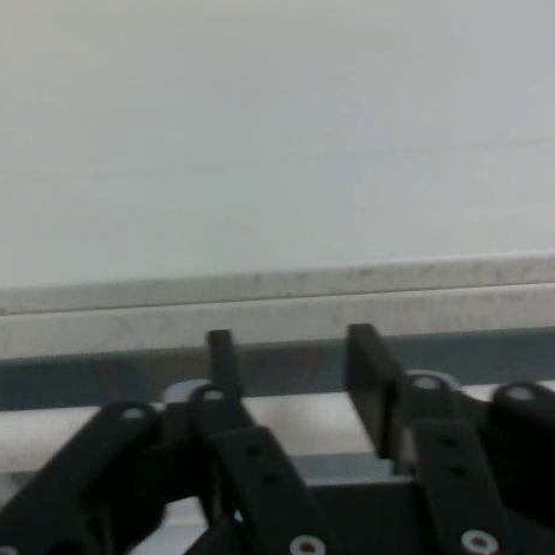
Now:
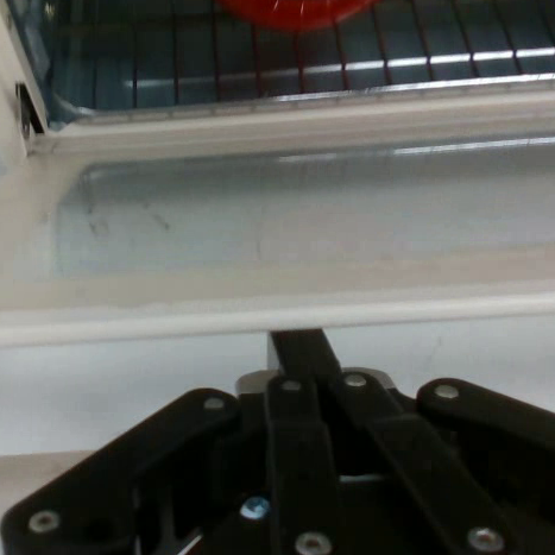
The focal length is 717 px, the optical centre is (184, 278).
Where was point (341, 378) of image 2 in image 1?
on the gripper
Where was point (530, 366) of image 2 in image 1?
out of view
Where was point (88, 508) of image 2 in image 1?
on the gripper
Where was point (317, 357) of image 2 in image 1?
on the gripper
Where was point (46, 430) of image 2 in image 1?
out of view
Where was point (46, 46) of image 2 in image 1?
out of view
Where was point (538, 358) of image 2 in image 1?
out of view
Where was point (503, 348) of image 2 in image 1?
out of view
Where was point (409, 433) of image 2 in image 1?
on the gripper
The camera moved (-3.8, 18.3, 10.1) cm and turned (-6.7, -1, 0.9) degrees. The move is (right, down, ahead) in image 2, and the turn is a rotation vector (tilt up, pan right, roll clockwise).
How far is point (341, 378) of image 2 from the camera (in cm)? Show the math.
Match in image 1: it moves with the camera, so can't triangulate
Estimated depth ≈ 15.2 cm
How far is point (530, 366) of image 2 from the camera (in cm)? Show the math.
Match in image 1: out of view, so can't triangulate
Estimated depth ≈ 37.7 cm
